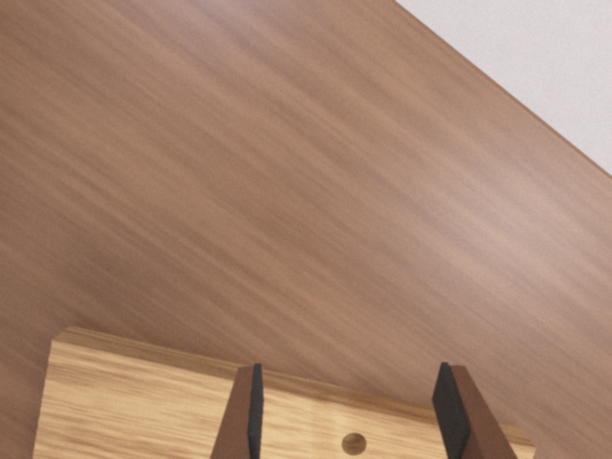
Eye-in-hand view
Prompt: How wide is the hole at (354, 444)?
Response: roughly 0.010 meters

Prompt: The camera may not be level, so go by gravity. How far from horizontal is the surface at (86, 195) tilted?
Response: roughly 0°

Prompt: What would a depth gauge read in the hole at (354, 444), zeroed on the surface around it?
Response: roughly 0.008 meters

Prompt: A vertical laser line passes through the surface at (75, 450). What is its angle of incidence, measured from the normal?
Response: roughly 0°

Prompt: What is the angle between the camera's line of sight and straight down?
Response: roughly 10°

